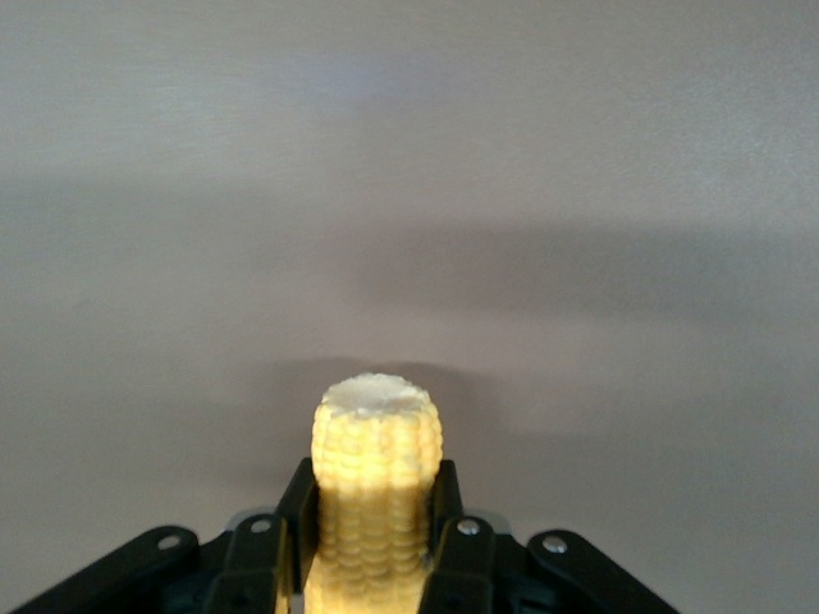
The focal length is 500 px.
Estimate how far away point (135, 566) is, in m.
0.101
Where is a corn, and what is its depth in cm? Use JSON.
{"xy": [379, 448], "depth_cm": 13.3}
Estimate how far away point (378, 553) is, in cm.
13.3
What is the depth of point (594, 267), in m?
0.159
